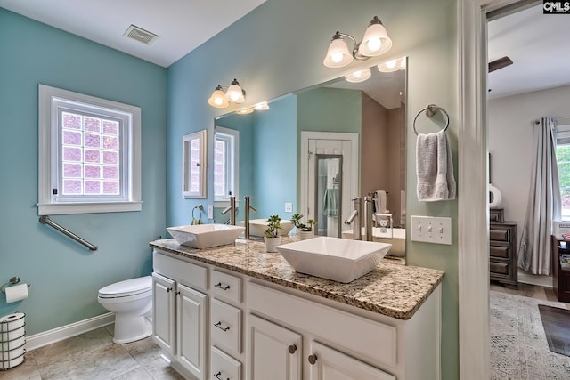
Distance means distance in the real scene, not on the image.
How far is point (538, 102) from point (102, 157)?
209 inches

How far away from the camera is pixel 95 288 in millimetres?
2523

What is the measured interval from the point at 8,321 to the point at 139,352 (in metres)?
0.93

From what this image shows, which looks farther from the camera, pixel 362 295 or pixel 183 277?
pixel 183 277

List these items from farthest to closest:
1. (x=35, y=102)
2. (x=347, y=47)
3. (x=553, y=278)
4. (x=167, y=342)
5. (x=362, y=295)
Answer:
(x=553, y=278) → (x=35, y=102) → (x=167, y=342) → (x=347, y=47) → (x=362, y=295)

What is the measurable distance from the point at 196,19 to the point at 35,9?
120cm

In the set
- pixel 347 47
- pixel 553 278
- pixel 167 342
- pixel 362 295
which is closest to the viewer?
pixel 362 295

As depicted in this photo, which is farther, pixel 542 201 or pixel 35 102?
pixel 542 201

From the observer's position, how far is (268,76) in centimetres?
199

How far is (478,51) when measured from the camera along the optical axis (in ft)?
3.77

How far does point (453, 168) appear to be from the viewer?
1199 millimetres

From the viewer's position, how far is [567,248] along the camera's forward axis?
10.3 ft

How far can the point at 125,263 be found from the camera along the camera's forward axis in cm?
270

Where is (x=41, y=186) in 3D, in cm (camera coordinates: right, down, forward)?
(-202, -3, 222)

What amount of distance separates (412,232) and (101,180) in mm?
2767

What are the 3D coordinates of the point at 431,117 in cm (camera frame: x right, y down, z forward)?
(70, -35, 127)

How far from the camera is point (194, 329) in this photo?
5.30 ft

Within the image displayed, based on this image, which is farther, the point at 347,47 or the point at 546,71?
the point at 546,71

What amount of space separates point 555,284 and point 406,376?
392 centimetres

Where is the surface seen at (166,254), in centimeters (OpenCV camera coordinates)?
(-83, 45, 188)

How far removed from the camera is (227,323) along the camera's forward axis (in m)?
1.40

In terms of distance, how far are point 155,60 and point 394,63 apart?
253cm

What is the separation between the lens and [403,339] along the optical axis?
0.83 metres
